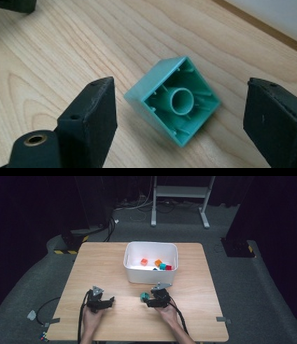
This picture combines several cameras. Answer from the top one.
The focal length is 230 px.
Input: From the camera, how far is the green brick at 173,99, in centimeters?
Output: 12 centimeters
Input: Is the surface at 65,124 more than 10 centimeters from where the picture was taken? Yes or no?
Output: no
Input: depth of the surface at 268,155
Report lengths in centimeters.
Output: 8 centimeters
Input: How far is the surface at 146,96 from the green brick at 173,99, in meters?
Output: 0.02 meters
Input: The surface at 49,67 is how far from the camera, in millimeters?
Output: 170 millimeters
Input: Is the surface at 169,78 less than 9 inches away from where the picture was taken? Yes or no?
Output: yes
